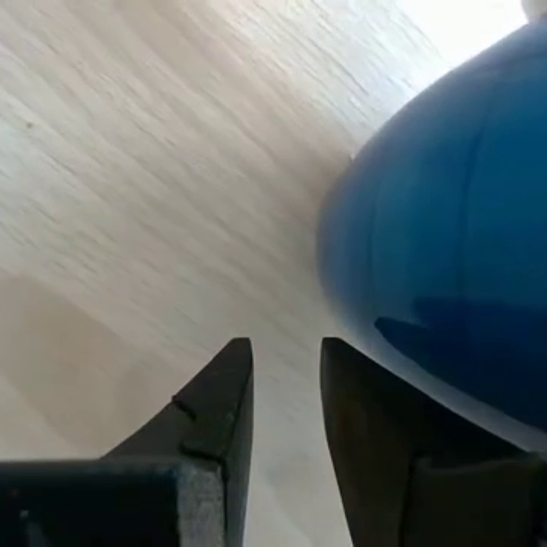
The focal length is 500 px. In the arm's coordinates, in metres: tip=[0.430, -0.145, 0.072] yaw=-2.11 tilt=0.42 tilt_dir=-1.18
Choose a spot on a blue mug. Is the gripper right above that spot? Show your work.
Blue mug: at (518, 233)
Spot straight below the gripper: (252, 338)
Error right in the image ≈ 0.011 m
Error up in the image ≈ 0.025 m
Image right, in the arm's axes = (cos(yaw), sin(yaw)) = (cos(-2.11), sin(-2.11)) = (-0.513, -0.858)
Image up, in the arm's axes = (-sin(yaw), cos(yaw)) = (0.858, -0.513)
Move = error right × image right + error up × image up = 0.011 × (-0.513, -0.858) + 0.025 × (0.858, -0.513) = (0.016, -0.022) m
Goal = tip + move = (0.430, -0.145) + (0.016, -0.022) = (0.446, -0.167) m
Distance to move = √(0.016² + (-0.022)²) = 0.027 m
Lined up (within 0.02 m)? 0.027 ≥ 0.02, so no
